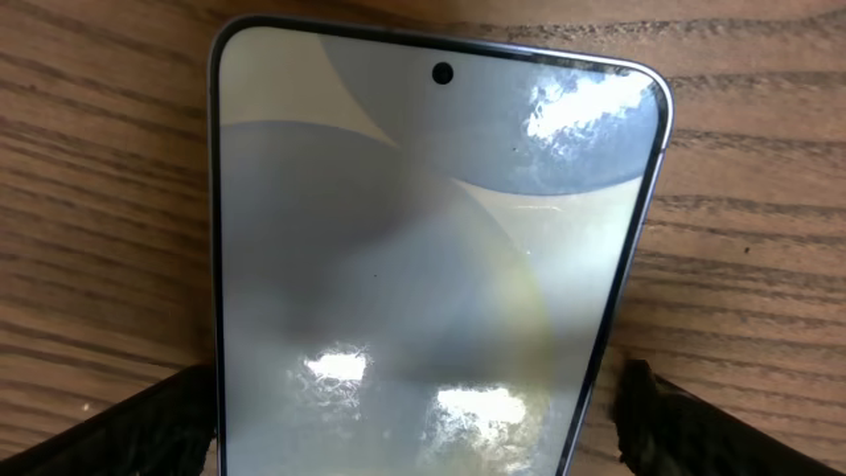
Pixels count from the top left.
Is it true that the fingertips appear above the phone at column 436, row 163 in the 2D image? No.
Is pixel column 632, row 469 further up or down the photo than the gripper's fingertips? Down.
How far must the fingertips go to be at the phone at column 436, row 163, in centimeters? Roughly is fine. Approximately 5 centimeters.
